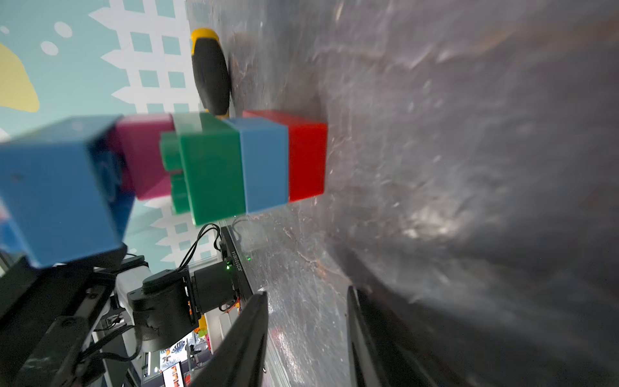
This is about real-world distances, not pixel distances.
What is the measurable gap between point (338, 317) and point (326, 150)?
0.078m

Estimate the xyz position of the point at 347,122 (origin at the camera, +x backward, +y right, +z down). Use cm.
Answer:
(-7.9, 1.6, -2.2)

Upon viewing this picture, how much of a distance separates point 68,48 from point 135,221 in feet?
1.158

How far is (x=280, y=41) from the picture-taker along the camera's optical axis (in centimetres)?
11.2

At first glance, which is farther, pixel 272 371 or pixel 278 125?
pixel 272 371

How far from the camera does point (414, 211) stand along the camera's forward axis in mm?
62

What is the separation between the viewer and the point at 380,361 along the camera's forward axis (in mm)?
61

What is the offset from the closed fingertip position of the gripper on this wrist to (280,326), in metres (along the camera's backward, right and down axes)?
(-0.110, -0.023, 0.073)

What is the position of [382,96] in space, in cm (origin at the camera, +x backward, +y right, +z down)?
(-6.5, 2.3, -2.5)

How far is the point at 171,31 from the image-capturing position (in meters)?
0.437

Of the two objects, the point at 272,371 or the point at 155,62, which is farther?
the point at 155,62

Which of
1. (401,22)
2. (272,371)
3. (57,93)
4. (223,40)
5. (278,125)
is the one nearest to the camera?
(401,22)

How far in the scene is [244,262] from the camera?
1.039 feet

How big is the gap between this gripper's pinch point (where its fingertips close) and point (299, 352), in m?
0.105

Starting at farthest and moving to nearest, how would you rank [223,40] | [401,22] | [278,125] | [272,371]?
1. [272,371]
2. [223,40]
3. [278,125]
4. [401,22]

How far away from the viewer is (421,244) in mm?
62

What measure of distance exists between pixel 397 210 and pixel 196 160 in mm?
65

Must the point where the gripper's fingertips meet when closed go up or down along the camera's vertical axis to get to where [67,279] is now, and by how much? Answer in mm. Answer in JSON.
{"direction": "down", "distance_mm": 23}

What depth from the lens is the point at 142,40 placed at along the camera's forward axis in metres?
0.421

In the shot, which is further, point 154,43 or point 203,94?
point 154,43

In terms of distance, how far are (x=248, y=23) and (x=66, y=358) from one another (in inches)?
9.72

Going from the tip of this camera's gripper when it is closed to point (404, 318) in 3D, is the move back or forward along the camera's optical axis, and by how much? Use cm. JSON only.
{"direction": "back", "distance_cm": 2.3}

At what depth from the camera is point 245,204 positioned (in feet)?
0.270

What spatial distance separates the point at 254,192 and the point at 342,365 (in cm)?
9.9

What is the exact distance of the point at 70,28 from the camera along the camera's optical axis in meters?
0.370

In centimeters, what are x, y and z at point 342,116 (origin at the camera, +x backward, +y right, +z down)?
(-8.1, 1.4, -2.5)

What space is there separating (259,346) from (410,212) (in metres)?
0.077
